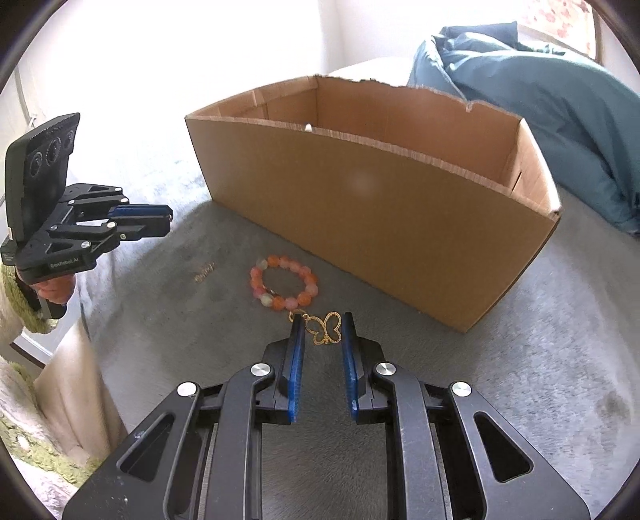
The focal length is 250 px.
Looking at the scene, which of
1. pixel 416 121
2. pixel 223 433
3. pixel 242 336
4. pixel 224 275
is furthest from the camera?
pixel 416 121

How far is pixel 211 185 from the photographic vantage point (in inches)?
9.49

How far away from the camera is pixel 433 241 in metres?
0.117

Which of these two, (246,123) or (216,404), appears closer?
(216,404)

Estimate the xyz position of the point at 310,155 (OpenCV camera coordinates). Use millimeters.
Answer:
(-9, -59, 125)

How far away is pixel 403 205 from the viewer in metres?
0.113

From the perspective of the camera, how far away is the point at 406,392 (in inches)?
2.65

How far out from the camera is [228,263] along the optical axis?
20.3 cm

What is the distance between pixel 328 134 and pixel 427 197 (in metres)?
0.056

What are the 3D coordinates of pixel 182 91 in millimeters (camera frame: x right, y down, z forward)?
(-749, -896, 872)

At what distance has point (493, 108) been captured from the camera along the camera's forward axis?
18.7cm

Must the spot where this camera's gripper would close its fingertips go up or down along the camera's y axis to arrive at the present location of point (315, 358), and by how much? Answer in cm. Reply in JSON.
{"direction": "down", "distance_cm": 2.3}

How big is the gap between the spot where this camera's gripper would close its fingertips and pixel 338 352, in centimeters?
2.8

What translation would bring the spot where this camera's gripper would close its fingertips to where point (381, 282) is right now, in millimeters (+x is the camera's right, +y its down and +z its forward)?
(37, -23, 41)

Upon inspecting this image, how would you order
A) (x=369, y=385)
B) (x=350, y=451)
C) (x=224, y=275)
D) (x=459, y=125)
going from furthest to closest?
(x=459, y=125) → (x=224, y=275) → (x=350, y=451) → (x=369, y=385)

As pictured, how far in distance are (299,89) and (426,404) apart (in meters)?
0.369

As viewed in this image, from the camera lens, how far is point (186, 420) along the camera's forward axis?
51mm

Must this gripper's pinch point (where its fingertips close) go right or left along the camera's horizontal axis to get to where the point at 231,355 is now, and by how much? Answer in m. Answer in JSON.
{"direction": "left", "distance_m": 0.066}

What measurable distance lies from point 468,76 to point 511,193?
46.9cm

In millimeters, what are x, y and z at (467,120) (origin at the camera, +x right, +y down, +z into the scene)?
(164, -167, 217)

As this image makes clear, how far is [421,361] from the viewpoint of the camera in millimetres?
141

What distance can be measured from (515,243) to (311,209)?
12.3 cm

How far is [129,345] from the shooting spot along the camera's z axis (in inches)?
5.88

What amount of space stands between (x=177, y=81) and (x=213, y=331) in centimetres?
136.4

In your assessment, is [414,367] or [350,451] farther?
[414,367]

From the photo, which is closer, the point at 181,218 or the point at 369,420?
the point at 369,420

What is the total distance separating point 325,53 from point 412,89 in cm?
185.0
